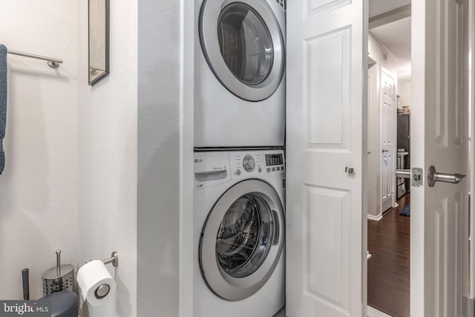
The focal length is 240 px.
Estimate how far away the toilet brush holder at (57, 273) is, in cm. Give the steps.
Opposite edges: (58, 249), (58, 291)
Physical size ≈ 22.0 cm
Size in pixels = 291 - 249 = 42 px
Depth = focal length · physical size / size in pixels = 240 · 22.0 / 42 = 125.7 cm
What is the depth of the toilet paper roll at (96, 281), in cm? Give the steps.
Opposite edges: (82, 265), (103, 302)
Physical size ≈ 12.3 cm
Size in pixels = √((103 - 82)² + (302 - 265)²) = 43 px
Depth = focal length · physical size / size in pixels = 240 · 12.3 / 43 = 68.7 cm
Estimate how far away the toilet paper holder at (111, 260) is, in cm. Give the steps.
Opposite edges: (102, 260), (118, 260)
Physical size ≈ 5.8 cm
Size in pixels = 118 - 102 = 16 px
Depth = focal length · physical size / size in pixels = 240 · 5.8 / 16 = 87.0 cm
